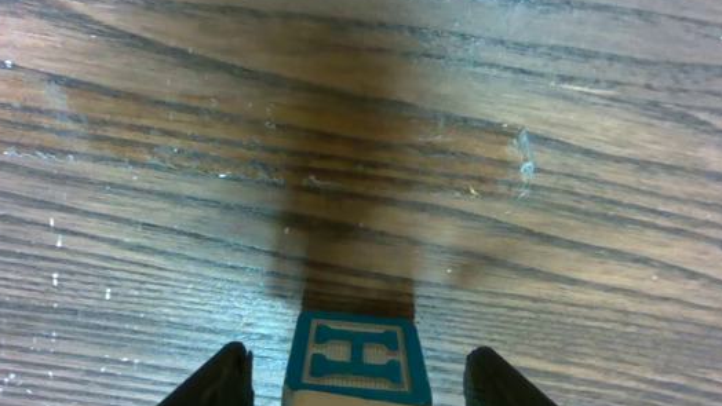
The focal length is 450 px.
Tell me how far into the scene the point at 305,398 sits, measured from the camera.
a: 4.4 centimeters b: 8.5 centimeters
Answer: b
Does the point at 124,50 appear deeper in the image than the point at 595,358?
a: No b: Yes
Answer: a
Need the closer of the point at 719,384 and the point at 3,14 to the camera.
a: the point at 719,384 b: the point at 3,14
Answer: b
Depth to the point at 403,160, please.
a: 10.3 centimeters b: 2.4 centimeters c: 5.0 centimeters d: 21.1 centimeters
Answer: a
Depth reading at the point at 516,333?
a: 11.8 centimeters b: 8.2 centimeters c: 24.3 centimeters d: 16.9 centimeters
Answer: a
